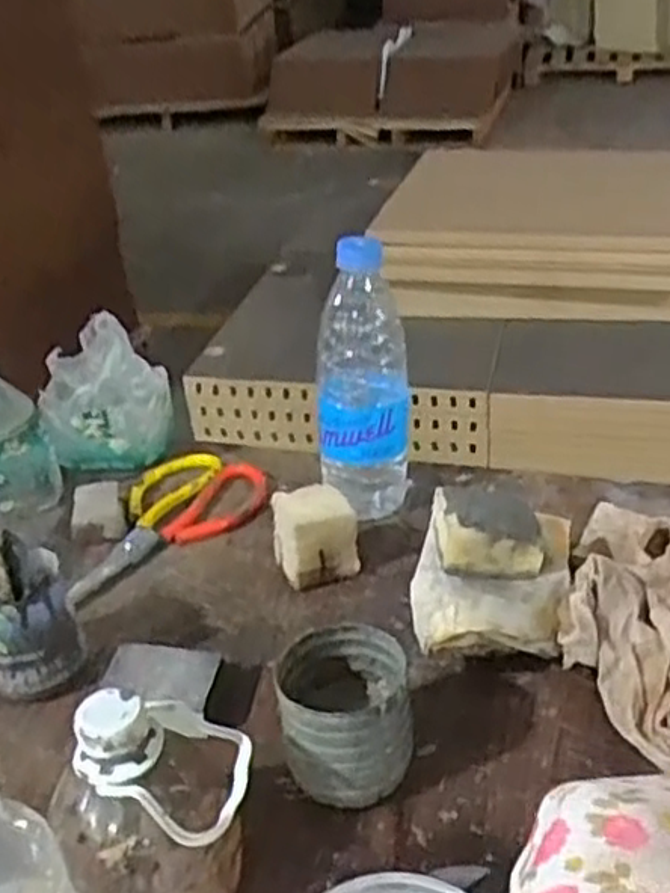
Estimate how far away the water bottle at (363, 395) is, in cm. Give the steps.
Endpoints: (363, 234), (363, 522)
Actual span ≈ 21.1 cm
Apparent span = 522 - 234 = 288 px
Focal length ≈ 950 px
Depth = focal length * actual span / apparent span = 950 * 21.1 / 288 = 69.6 cm
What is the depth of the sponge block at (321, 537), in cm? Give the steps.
Endpoints: (314, 483), (314, 587)
Actual span ≈ 7.5 cm
Apparent span = 587 - 483 = 104 px
Depth = focal length * actual span / apparent span = 950 * 7.5 / 104 = 68.5 cm
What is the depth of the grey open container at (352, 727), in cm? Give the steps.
Endpoints: (344, 623), (344, 809)
Actual span ≈ 10.3 cm
Apparent span = 809 - 623 = 186 px
Depth = focal length * actual span / apparent span = 950 * 10.3 / 186 = 52.6 cm
